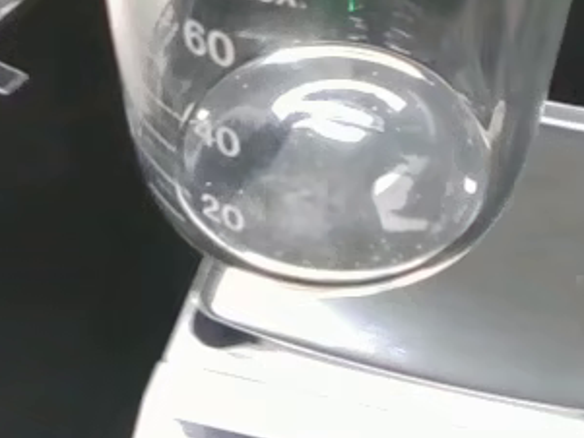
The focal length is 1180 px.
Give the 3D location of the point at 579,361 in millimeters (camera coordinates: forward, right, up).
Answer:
(443, 109, -54)

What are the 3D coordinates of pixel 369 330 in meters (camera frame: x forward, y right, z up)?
(0.451, 0.030, -0.043)

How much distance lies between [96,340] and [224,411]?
0.098 m

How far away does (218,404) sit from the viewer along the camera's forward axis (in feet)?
1.463

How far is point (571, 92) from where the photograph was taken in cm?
64.3

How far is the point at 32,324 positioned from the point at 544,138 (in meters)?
0.240

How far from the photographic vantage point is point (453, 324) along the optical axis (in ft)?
1.491

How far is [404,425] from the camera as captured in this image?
44.2 cm

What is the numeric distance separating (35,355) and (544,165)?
0.235 metres

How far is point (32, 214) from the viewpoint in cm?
56.9

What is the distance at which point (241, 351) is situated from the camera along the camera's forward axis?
1.498 feet

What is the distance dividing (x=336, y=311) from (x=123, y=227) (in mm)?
149

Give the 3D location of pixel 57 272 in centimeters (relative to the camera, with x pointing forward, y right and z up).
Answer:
(54.6, -10.7, -2.5)

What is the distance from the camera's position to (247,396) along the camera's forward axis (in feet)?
1.467

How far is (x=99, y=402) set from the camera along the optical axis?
0.498 metres

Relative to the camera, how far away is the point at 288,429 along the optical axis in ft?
1.444
